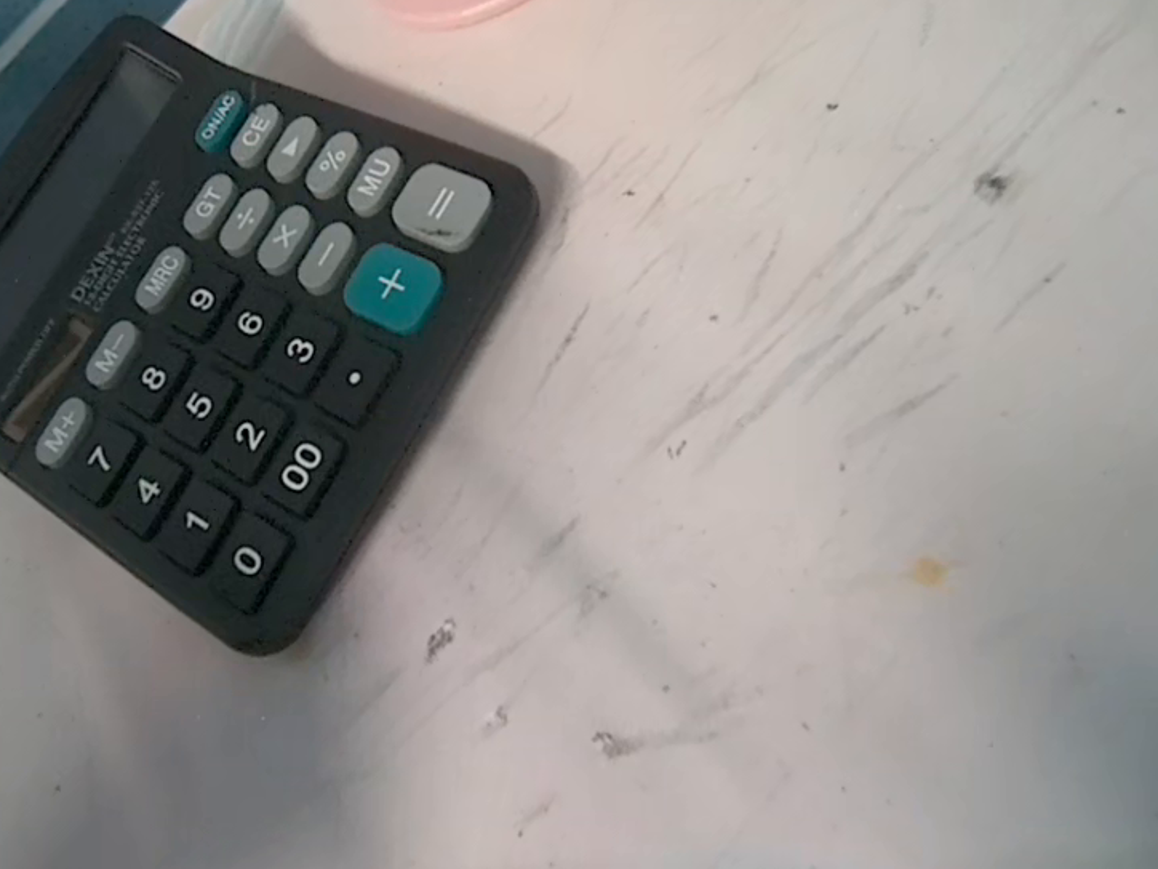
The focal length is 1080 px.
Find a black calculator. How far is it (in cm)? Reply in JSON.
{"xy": [224, 268], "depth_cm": 26.5}
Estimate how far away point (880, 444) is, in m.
0.19
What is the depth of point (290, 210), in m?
0.26
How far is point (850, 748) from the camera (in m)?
0.17
